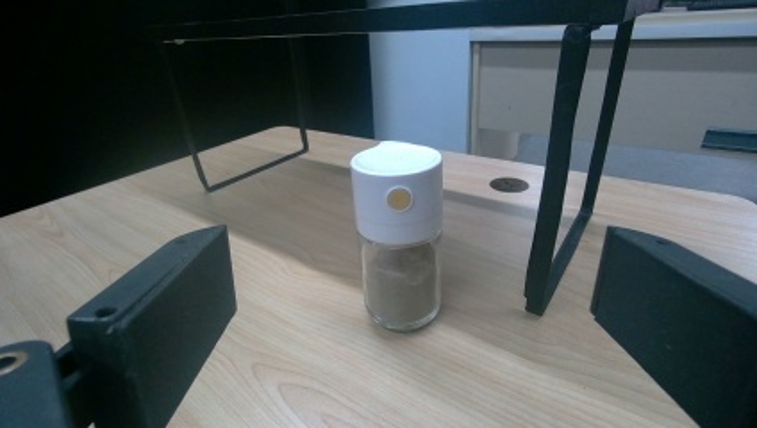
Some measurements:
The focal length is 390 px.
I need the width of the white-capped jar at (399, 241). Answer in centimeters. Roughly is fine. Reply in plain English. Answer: About 6 centimeters, judging by the image.
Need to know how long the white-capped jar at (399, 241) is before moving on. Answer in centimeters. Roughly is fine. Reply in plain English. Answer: Maybe 16 centimeters.
